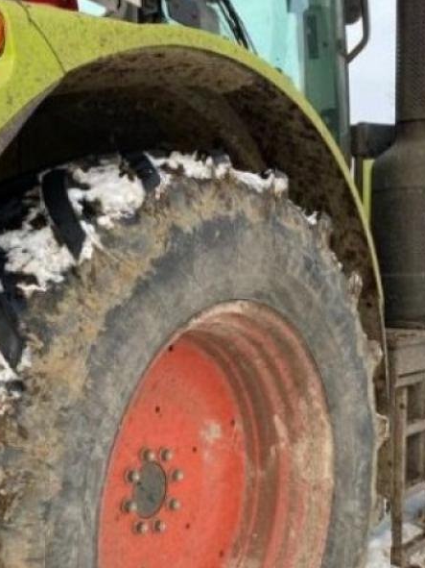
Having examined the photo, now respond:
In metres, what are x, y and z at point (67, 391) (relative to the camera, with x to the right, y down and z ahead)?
(-0.23, 0.17, 1.56)

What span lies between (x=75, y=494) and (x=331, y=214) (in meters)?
1.36

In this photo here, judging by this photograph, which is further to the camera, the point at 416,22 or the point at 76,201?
the point at 416,22

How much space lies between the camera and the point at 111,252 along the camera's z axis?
1.69m

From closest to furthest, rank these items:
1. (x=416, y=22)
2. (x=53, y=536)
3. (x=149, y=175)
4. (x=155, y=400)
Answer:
(x=53, y=536)
(x=149, y=175)
(x=155, y=400)
(x=416, y=22)

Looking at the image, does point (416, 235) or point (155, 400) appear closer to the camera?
point (155, 400)

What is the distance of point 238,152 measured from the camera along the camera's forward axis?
2.43m

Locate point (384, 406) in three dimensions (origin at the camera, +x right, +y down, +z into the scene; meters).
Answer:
(0.55, 0.39, 3.14)

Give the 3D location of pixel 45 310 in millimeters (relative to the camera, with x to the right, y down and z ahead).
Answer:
(-268, 43, 1566)

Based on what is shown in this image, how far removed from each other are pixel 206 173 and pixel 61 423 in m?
0.64

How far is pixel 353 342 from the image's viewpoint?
240 centimetres

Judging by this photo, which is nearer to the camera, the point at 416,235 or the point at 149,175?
the point at 149,175

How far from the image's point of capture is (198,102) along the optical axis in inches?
89.7

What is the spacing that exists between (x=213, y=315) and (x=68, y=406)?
53 cm

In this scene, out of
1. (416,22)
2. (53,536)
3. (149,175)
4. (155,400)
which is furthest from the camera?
(416,22)

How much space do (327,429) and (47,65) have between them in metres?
1.17

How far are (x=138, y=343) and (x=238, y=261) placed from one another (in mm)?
362

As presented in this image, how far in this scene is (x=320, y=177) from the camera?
260cm

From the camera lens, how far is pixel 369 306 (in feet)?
9.52

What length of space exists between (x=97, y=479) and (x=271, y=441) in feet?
2.86

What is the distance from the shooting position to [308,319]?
88.9 inches

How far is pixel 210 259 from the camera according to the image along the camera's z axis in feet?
6.28

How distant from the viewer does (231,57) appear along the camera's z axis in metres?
2.03
